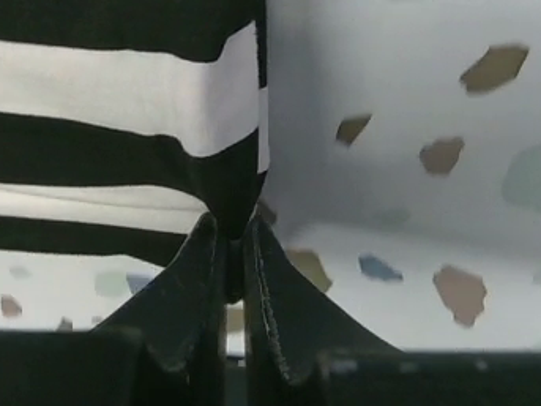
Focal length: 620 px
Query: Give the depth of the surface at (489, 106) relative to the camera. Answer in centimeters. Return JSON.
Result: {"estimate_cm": 13}
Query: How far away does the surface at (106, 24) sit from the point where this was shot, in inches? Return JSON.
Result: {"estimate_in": 5}
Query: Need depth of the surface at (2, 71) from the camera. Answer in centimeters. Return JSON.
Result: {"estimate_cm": 14}
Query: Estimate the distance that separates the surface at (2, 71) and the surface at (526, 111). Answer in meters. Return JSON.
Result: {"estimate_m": 0.12}
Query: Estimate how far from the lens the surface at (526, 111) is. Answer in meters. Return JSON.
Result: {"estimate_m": 0.13}
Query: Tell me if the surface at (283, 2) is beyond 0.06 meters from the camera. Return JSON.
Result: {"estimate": true}
